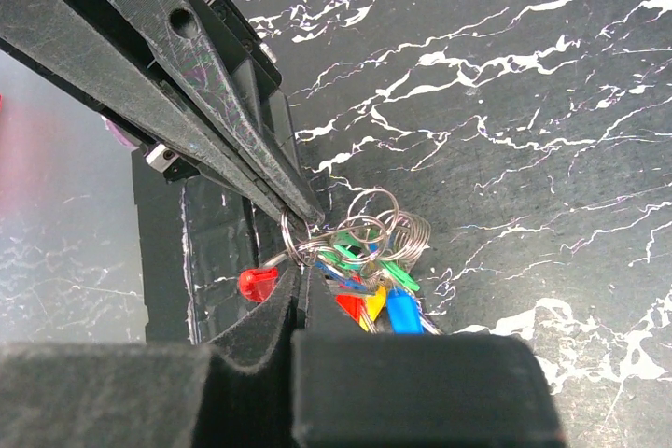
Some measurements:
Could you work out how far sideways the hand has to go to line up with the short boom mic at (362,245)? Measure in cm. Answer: I can't see the short boom mic here.
